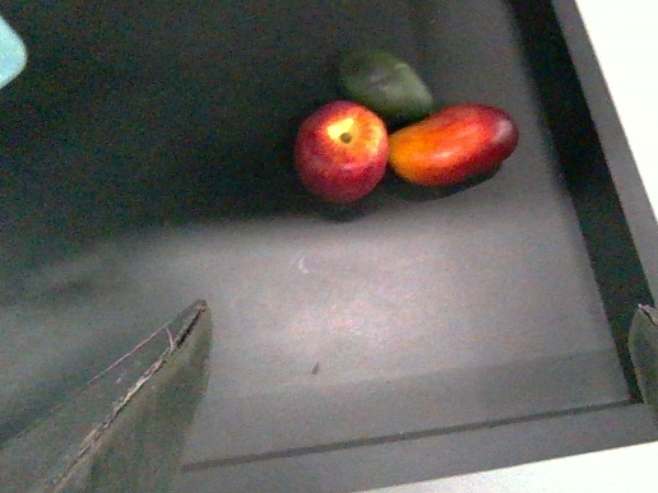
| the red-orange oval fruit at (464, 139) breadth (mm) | 63 |
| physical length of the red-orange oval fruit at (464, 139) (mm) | 111 |
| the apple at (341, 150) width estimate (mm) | 75 |
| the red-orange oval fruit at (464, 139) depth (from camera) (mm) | 427 |
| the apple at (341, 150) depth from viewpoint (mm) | 395 |
